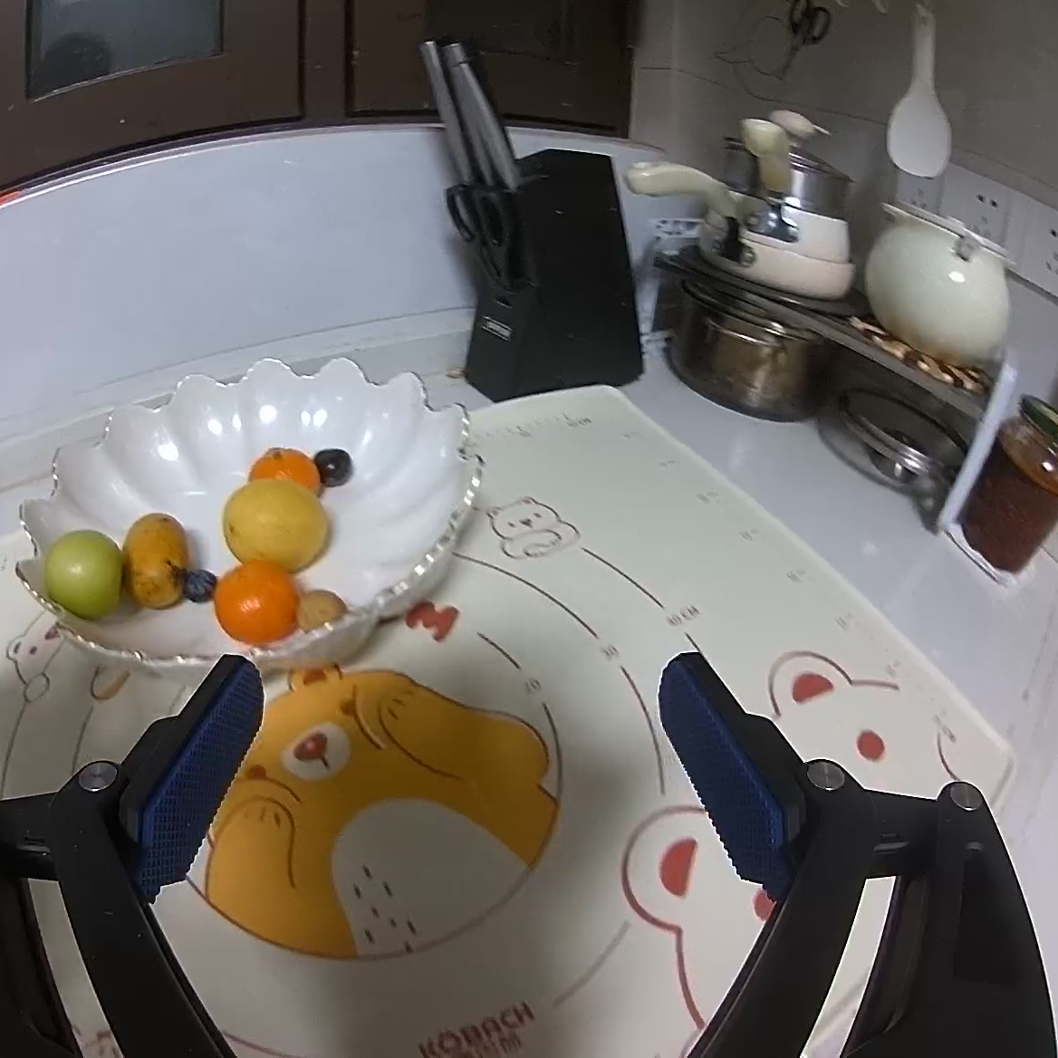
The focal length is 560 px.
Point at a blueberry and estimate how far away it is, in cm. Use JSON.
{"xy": [333, 463], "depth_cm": 37.9}
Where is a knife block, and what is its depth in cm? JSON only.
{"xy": [565, 328], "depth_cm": 46.8}
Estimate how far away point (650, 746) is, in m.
0.24
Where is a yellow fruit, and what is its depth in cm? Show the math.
Location: (273, 520)
Edges: (222, 513), (328, 532)
Size in the image = √((328 − 222)² + (532 − 513)²) = 108 px
True size ≈ 6.0 cm
Distance = focal length × true size / size in the image = 560 × 6.0 / 108 = 31.1 cm
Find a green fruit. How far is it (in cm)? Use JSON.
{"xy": [81, 565], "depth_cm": 23.6}
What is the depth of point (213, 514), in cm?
36.5
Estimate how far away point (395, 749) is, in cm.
24.2
